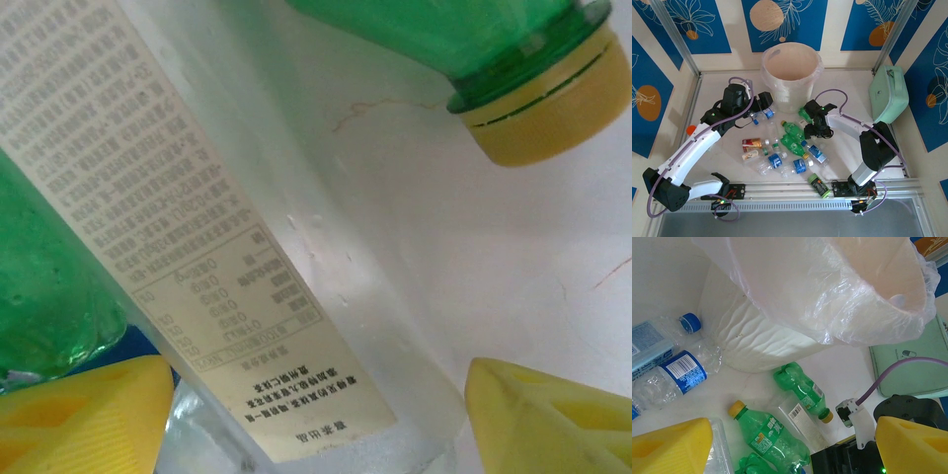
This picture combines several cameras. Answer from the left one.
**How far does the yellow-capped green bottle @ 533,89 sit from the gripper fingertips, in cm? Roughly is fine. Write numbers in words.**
eight centimetres

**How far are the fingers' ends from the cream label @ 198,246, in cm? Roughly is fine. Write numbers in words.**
five centimetres

